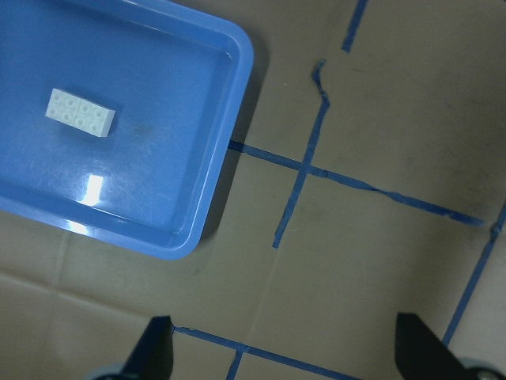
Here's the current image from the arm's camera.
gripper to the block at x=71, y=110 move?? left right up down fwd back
Left 21.2 cm; up 11.7 cm; forward 25.4 cm
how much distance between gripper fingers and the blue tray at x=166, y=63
About 33.4 cm
